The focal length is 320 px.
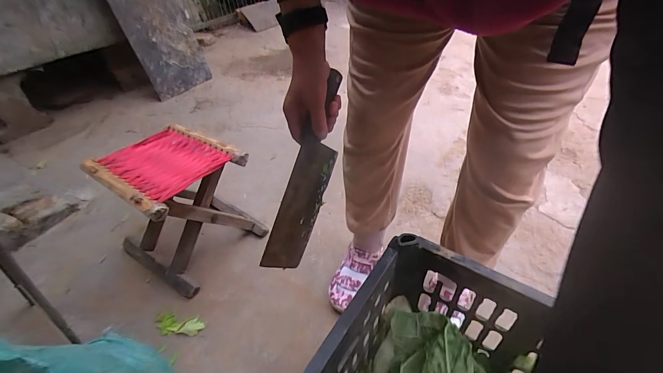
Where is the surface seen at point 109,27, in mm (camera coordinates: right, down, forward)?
(-1243, -889, 1789)

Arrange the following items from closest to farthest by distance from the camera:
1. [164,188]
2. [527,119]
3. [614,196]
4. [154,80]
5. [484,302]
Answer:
[614,196] → [484,302] → [527,119] → [164,188] → [154,80]

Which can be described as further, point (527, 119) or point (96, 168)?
point (96, 168)

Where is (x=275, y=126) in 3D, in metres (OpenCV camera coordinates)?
(-0.246, -0.266, 1.413)

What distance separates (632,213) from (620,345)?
81mm

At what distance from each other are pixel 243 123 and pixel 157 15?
0.813 metres

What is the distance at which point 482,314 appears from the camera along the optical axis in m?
0.387

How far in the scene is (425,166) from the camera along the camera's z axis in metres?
1.178

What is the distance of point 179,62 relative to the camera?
5.854 ft

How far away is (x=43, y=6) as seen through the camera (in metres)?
1.334

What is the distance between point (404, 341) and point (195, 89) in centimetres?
183.4

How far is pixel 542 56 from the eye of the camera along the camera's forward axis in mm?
421

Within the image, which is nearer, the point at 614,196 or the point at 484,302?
the point at 614,196

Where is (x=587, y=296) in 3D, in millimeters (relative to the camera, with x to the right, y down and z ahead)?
(168, 72, 211)

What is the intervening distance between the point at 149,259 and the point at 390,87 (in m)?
0.803

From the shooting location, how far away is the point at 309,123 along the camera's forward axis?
0.474m

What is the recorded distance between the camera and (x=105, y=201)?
3.436 feet

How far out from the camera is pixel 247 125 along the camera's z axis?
1385 millimetres

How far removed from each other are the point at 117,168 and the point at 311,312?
0.577 metres

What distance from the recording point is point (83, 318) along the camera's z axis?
0.741 m

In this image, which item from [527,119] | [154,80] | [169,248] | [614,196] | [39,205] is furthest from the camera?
[154,80]

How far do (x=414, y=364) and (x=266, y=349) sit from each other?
44.2 centimetres

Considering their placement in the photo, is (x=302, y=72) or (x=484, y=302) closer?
(x=484, y=302)
